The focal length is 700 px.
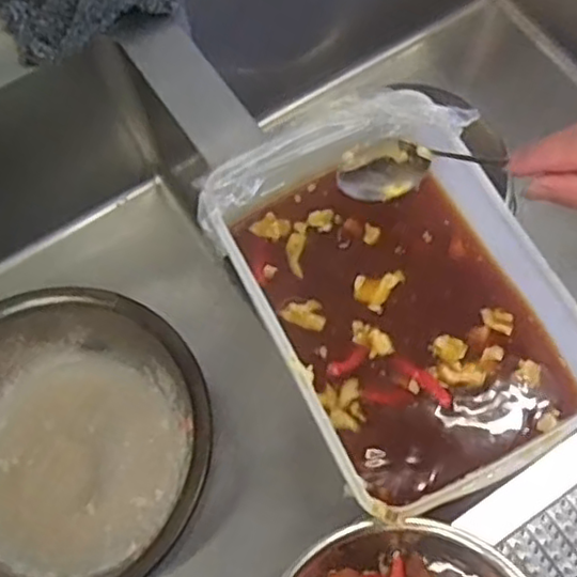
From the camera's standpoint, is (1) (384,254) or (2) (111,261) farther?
(2) (111,261)

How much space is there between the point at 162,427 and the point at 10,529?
7.58 inches

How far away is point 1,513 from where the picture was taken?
763 mm

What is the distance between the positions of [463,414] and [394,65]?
2.294 ft

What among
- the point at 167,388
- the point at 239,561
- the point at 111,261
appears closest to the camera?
the point at 239,561

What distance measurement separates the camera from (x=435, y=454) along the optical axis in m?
0.493

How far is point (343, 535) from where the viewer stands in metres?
0.452

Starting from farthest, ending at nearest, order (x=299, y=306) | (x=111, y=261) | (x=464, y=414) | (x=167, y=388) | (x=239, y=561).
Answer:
(x=111, y=261), (x=167, y=388), (x=239, y=561), (x=299, y=306), (x=464, y=414)

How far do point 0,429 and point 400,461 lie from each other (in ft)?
1.684

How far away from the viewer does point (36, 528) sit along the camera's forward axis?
0.754 metres

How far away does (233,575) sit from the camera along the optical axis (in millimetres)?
725

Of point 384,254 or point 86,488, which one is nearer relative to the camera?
point 384,254

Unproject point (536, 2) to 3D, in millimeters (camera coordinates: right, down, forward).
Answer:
(343, -392, 983)

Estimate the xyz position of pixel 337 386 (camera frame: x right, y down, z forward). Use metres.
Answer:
(0.037, 0.073, 0.521)

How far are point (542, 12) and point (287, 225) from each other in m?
0.619

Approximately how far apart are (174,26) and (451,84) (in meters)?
0.484

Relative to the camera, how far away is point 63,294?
757 millimetres

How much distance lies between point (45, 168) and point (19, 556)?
46.4 centimetres

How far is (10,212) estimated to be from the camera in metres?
0.913

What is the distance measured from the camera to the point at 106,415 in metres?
0.813

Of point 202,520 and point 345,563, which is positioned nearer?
point 345,563

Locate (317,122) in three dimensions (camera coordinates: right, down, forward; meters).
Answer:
(0.023, -0.126, 0.546)

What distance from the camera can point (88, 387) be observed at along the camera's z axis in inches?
32.54
